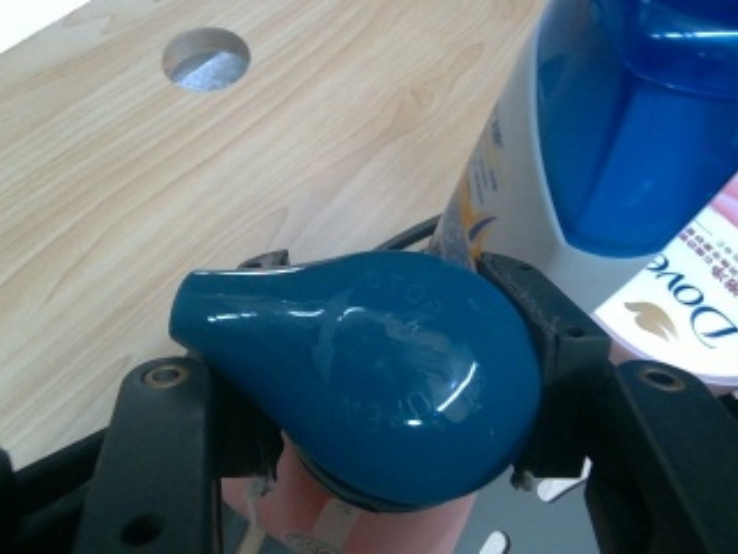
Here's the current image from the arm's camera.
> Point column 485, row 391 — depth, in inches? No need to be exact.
3in
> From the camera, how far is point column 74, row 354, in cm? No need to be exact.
20cm
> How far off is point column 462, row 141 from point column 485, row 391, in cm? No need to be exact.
22cm
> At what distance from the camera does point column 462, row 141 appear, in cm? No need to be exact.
27cm
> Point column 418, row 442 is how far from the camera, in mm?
71mm
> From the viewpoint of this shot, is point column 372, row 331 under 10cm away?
yes
